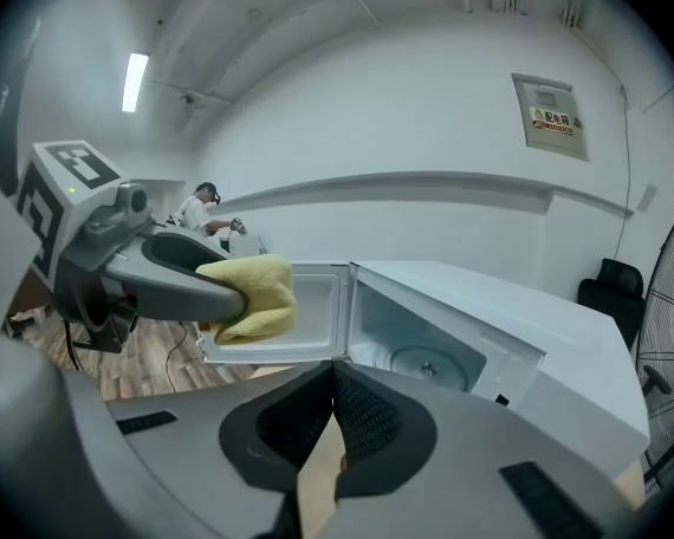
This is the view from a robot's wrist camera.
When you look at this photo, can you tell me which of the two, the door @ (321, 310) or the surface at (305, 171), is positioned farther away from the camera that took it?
Comparing the surface at (305, 171) and the door @ (321, 310), the more distant object is the surface at (305, 171).
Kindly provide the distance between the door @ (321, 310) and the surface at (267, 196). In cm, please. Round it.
A string stretched from the door @ (321, 310) to the surface at (267, 196) would measure 184 cm.
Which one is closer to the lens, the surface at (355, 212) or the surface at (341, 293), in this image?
Between the surface at (355, 212) and the surface at (341, 293), the lens is nearest to the surface at (341, 293).
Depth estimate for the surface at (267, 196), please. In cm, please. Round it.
Relative to the camera, the surface at (267, 196) sits at a depth of 183 cm.
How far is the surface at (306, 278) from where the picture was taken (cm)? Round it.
The surface at (306, 278) appears at a camera distance of 36 cm.
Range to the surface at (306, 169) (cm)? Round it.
The surface at (306, 169) is at a depth of 138 cm.
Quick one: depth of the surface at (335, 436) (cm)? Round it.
In camera coordinates, the surface at (335, 436) has a depth of 24 cm.
